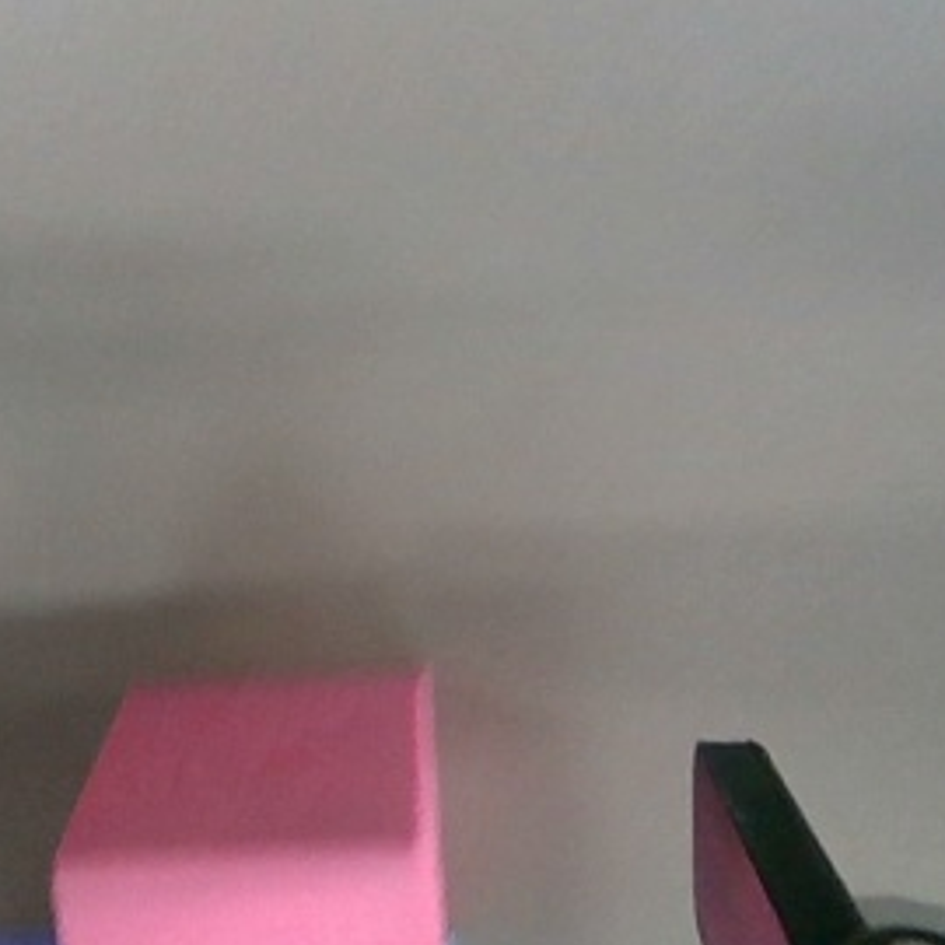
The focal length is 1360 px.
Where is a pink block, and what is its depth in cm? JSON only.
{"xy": [250, 904], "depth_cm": 20.2}
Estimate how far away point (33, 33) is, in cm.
24.8
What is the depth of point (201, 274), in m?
0.25
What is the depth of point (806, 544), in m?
0.26
